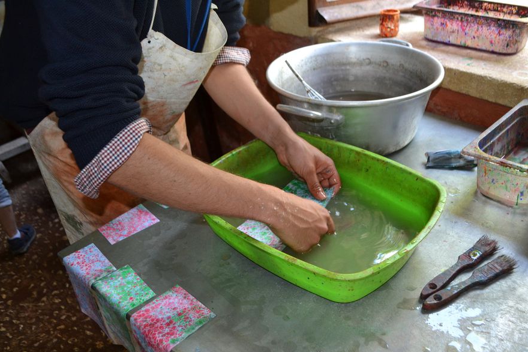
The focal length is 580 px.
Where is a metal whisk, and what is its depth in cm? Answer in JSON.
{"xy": [306, 85], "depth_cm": 135.9}
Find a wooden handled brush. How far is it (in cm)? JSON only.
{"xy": [472, 281], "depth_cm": 102.0}
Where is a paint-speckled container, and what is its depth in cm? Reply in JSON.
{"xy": [527, 149], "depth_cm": 133.1}
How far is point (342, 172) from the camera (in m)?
1.299
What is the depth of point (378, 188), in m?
1.243
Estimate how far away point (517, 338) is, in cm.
94.7
